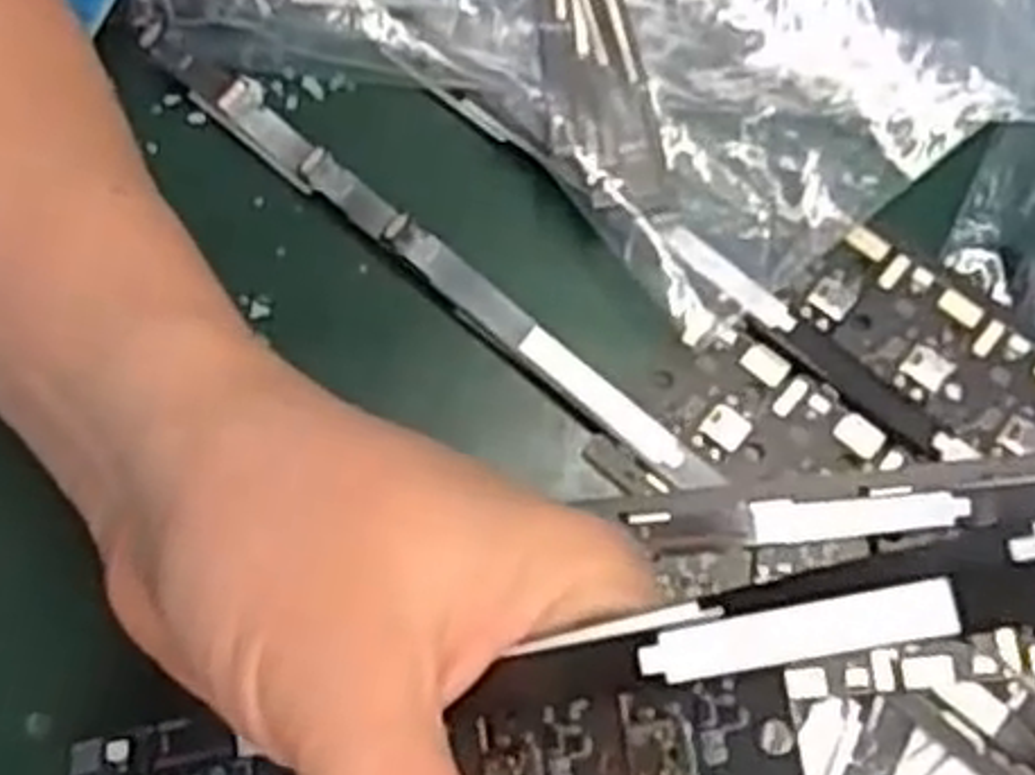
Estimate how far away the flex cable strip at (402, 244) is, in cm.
28.2
